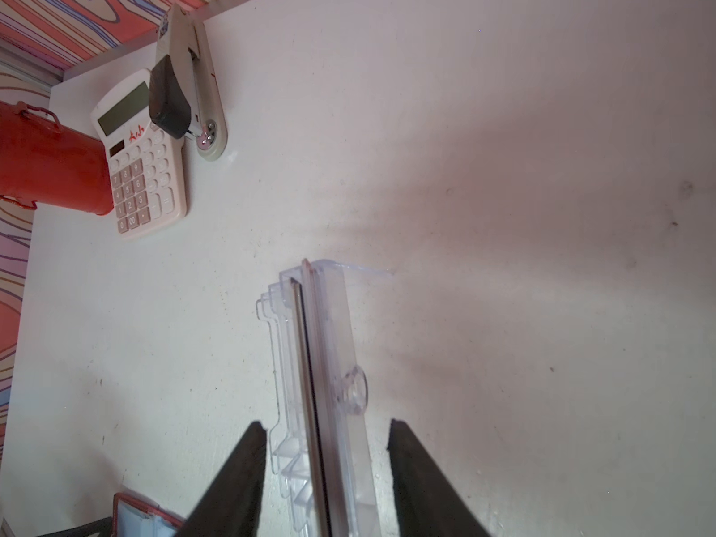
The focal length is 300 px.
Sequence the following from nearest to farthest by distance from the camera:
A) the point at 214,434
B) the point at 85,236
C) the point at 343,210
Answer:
the point at 343,210 < the point at 214,434 < the point at 85,236

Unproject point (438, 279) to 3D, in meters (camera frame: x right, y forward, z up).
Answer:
(0.049, 0.196, -0.006)

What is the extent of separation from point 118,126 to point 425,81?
1.091 ft

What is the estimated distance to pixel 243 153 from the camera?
0.270 metres

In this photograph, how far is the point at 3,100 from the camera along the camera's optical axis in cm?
44.4

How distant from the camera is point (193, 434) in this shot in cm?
27.1

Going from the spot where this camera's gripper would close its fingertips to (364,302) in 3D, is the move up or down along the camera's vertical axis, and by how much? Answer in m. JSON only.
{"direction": "up", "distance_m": 0.028}

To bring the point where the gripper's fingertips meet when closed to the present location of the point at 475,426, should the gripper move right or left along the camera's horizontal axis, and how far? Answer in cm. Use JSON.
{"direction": "right", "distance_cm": 7.9}

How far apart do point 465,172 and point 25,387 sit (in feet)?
2.332

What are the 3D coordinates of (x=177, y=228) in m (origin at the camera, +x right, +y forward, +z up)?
(-0.195, 0.302, 0.041)

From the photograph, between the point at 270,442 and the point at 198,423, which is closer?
the point at 270,442

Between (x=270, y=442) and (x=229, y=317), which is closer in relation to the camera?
(x=270, y=442)

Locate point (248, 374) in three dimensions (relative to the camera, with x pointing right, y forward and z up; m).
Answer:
(-0.096, 0.250, -0.086)

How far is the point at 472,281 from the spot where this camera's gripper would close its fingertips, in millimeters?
130

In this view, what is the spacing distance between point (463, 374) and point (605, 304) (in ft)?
0.250

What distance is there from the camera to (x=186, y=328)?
0.286 metres

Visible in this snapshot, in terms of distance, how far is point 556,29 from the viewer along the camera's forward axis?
0.182 meters

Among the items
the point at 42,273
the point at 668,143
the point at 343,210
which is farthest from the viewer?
the point at 42,273

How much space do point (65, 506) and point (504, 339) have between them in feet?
1.878

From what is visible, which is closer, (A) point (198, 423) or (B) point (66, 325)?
(A) point (198, 423)

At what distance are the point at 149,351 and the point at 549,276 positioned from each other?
0.367 metres

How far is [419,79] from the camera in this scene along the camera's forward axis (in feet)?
0.688

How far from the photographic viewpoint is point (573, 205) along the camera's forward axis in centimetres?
17.2

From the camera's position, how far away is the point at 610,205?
0.547ft

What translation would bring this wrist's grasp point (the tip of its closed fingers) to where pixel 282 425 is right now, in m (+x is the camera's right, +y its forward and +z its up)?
(-0.048, 0.139, -0.066)

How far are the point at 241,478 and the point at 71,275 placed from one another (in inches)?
20.23

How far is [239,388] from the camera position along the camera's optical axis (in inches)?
9.94
